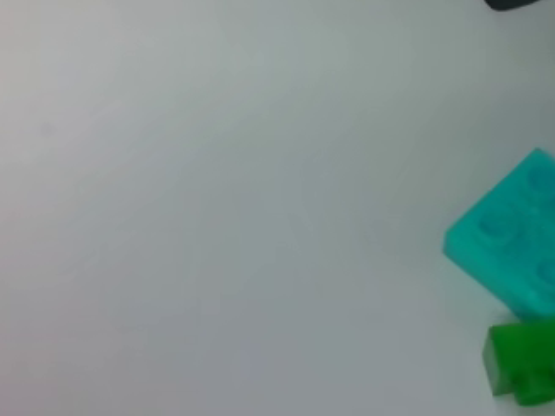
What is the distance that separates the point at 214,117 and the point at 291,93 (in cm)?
2.0

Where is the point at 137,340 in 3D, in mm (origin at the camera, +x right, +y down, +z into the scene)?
(-29, 28, 222)

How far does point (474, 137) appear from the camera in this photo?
0.781 ft

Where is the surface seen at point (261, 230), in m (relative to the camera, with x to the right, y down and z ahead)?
(-0.004, 0.005, 0.232)

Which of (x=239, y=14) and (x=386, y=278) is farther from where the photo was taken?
(x=239, y=14)

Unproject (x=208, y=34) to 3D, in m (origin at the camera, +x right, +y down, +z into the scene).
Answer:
(-0.017, -0.044, 0.261)

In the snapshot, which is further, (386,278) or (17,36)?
(17,36)

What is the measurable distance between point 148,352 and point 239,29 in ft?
0.287

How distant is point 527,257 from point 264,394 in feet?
0.201

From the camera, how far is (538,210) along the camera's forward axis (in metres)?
0.217

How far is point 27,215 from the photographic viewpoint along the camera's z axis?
24.0 cm

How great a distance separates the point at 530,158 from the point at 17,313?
0.379ft

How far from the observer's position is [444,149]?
0.237 metres

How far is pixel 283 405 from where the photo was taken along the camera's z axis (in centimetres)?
21.2

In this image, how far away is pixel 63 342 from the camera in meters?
0.223

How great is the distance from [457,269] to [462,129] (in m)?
0.037

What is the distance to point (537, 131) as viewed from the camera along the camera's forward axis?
0.237 metres

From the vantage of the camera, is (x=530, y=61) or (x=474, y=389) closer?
(x=474, y=389)

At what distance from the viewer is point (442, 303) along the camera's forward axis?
0.717 ft

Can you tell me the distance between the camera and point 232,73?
254 mm

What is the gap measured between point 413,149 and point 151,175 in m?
0.061
